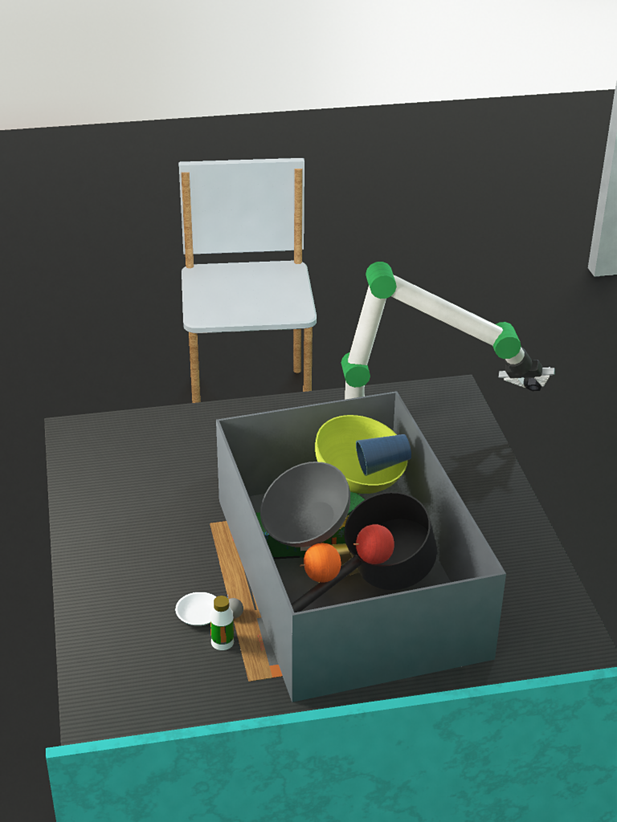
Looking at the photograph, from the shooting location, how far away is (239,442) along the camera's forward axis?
2785 millimetres

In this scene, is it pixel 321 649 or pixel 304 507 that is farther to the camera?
pixel 304 507

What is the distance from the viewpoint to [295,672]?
2355mm

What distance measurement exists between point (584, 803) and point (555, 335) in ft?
9.678

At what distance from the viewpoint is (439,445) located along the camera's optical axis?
3.038 metres

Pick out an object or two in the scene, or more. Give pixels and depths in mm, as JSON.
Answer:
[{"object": "bottle", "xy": [222, 624], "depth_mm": 2463}, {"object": "bowl", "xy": [195, 608], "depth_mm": 2588}]

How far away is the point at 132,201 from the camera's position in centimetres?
601.4

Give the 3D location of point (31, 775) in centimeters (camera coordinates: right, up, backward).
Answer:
(-70.9, -93.5, -335.6)

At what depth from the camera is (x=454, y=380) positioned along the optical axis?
3257 mm

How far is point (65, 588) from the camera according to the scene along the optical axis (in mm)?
2637

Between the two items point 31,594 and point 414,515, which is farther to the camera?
point 31,594

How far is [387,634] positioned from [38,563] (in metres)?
1.906

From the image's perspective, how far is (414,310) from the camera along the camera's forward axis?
5250 mm

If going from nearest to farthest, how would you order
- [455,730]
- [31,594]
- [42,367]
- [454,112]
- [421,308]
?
[455,730]
[421,308]
[31,594]
[42,367]
[454,112]

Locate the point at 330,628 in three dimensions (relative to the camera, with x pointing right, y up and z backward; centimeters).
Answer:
(3.9, -38.4, -231.5)

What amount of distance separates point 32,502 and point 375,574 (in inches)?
79.10

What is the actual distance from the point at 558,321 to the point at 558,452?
867 mm

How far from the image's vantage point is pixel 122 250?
5.633 m
